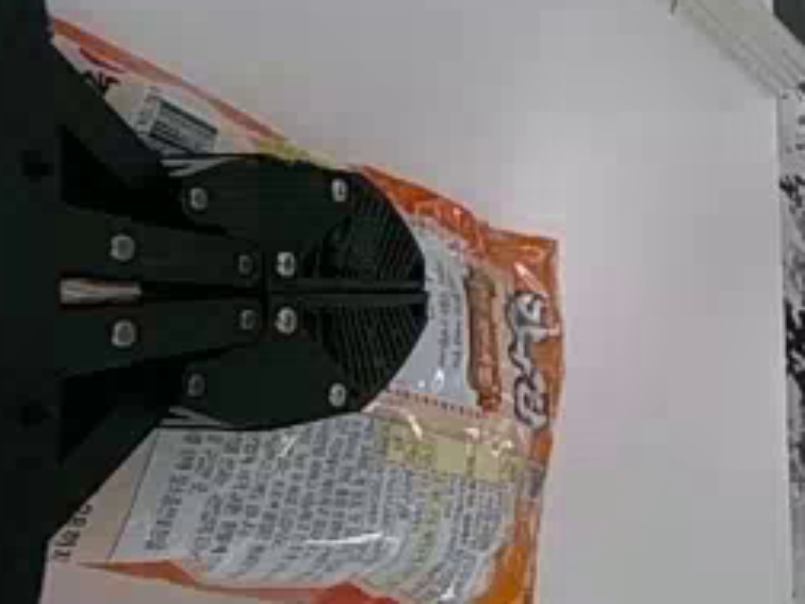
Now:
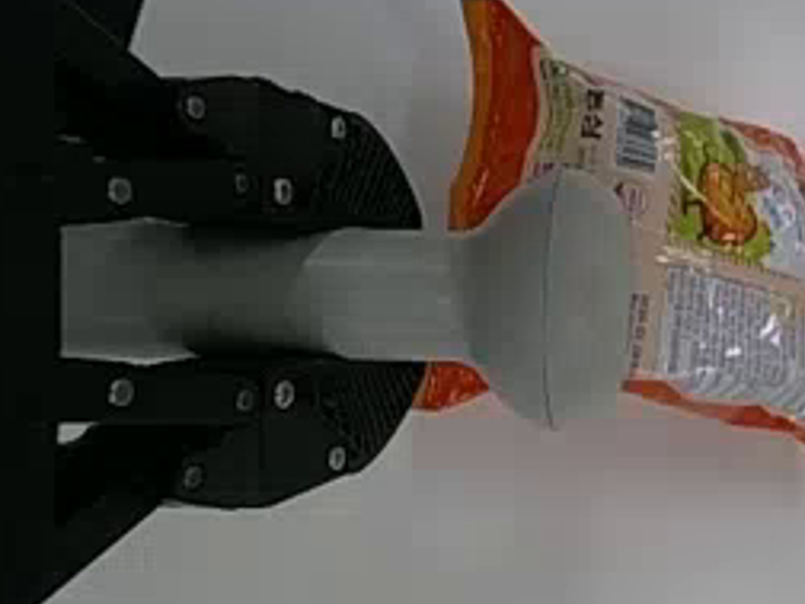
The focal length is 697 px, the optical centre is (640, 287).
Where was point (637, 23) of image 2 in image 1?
[236, 67]
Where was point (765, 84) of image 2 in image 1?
[432, 177]
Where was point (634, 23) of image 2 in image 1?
[230, 66]
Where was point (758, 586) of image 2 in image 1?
out of view
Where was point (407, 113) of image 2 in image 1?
out of view
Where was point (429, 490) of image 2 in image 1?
out of view
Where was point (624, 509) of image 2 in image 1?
out of view
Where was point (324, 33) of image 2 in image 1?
out of view
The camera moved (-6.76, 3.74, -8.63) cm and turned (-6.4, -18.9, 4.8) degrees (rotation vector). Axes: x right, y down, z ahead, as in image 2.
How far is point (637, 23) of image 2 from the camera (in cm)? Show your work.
Same point in image 1: (236, 67)
Lens distortion: small
Corrected for the turn = (236, 67) rotated by (6.4, 18.9, -4.8) degrees = (475, 34)
Disparity in x = 475 - 637 = -162 px
Pixels from centre = 475 - 640 = -165 px
Depth = (focal length × move right - pixels from centre × move ahead) / disparity = (697 × (-6.76) - (-165) × (-8.63)) / (-162) = (-4711.72 - 1423.95) / (-162) = -6135.67 / (-162) = 37.9 cm
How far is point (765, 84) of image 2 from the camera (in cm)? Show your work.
Same point in image 1: (432, 177)
Lens distortion: small
Corrected for the turn = (432, 177) rotated by (6.4, 18.9, -4.8) degrees = (654, 110)
Disparity in x = 654 - 765 = -111 px
Pixels from centre = 654 - 640 = 14 px
Depth = (focal length × move right - pixels from centre × move ahead) / disparity = (697 × (-6.76) - 14 × (-8.63)) / (-111) = (-4711.72 - (-120.82)) / (-111) = -4590.9 / (-111) = 41.4 cm
